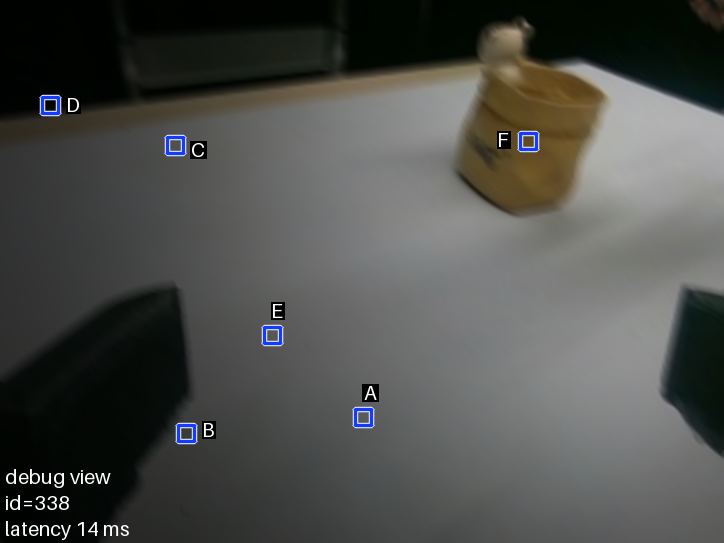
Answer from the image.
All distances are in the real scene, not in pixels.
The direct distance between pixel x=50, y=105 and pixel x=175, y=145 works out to 120 centimeters.
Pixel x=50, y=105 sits 129 centimeters from the camera.
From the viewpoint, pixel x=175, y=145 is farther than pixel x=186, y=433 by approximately 17 centimeters.
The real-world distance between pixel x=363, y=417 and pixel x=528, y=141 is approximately 20 centimeters.
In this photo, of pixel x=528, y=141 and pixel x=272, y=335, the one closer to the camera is pixel x=272, y=335.
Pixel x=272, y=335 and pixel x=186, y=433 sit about 6 centimeters from each other.
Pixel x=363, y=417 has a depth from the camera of 20 centimeters.
